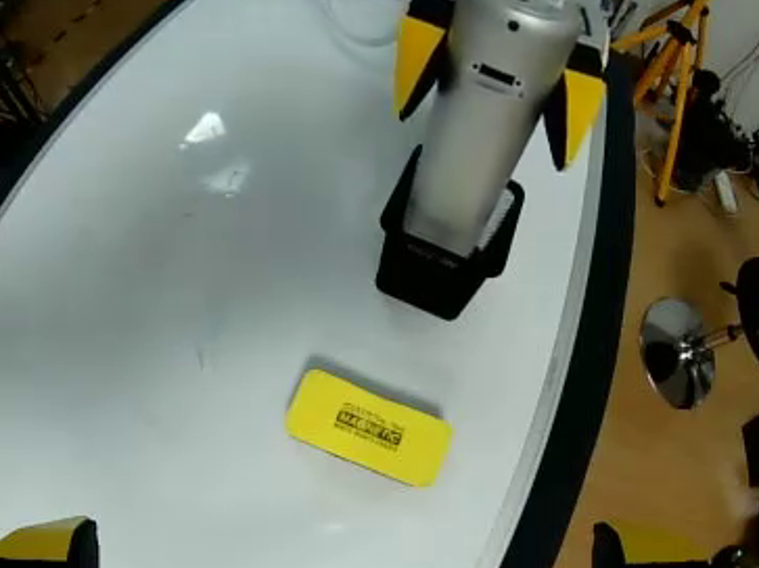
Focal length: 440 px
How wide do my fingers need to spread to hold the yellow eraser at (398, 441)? I'd put it at 48 mm.
